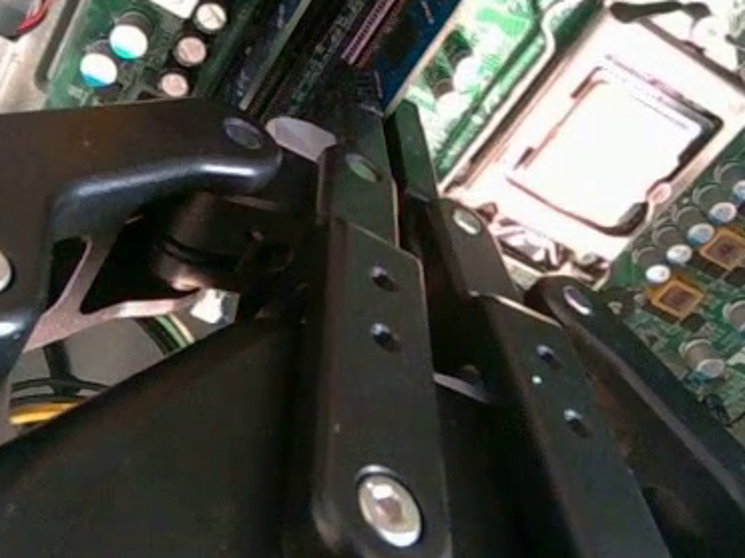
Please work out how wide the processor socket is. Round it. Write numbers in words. six centimetres
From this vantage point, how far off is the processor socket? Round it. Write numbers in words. eighteen centimetres
